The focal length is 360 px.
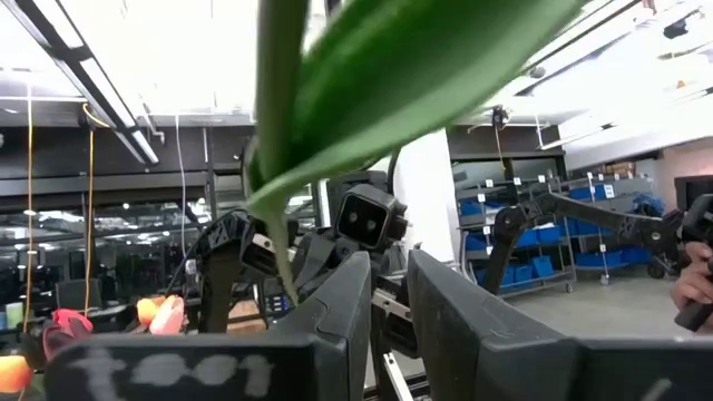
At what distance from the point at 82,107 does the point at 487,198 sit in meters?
4.995

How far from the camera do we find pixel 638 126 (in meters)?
4.788

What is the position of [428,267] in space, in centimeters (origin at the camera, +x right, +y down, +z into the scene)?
(1.7, 1.6, 9.0)

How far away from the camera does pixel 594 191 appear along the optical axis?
5054 mm

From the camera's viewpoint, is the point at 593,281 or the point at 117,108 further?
the point at 593,281

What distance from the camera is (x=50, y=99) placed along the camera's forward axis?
3.548m

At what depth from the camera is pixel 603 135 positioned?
5.118m

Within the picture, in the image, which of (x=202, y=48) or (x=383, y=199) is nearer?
(x=383, y=199)

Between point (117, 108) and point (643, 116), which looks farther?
point (643, 116)

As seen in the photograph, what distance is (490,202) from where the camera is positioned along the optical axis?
509.9cm

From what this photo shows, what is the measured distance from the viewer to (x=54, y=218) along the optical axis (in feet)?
12.594

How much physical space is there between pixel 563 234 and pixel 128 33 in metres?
5.725

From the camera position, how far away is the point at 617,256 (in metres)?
5.167

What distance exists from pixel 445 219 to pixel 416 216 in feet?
1.212

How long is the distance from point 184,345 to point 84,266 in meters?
4.841

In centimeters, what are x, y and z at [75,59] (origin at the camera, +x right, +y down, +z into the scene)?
(-154.5, -78.6, 194.3)

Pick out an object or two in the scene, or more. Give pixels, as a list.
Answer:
- stem [287, 277]
- leaf [402, 77]

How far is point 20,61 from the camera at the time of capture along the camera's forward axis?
9.957 feet
